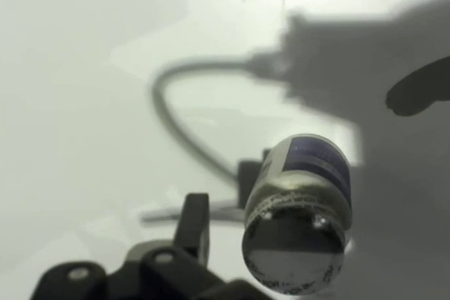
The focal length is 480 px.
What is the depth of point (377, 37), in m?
0.237
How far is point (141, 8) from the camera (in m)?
0.255
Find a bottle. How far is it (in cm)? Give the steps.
Position in the image: (311, 185)
Opposite edges: (244, 212), (351, 216)
Span in the image = sqrt((351 - 244)^2 + (216 - 212)^2) = 107 px
Real span: about 4.5 cm
Depth = focal length * real span / span in the image = 480 * 4.5 / 107 = 20.2 cm
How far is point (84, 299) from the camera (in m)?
0.099
